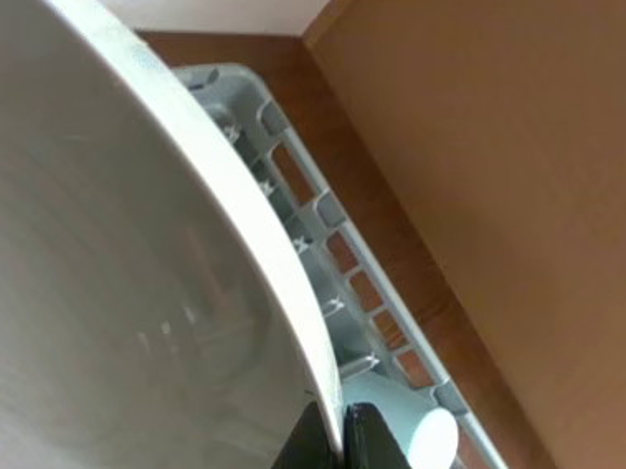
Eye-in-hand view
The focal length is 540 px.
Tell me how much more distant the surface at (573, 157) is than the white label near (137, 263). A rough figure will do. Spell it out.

no white label in this image

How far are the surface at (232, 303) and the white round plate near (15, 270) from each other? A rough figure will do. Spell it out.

six centimetres

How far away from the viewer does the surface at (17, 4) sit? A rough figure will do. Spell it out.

nine centimetres

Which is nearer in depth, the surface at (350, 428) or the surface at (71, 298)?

the surface at (350, 428)

